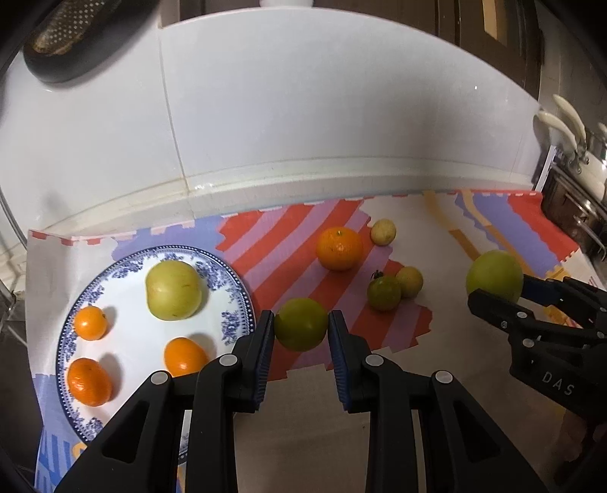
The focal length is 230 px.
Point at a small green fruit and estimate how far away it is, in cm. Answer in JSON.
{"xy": [301, 323], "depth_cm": 10.9}
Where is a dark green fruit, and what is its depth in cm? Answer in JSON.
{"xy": [384, 293], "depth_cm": 17.2}
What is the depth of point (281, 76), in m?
0.18
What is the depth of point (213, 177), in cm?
24.9
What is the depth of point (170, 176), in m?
0.23
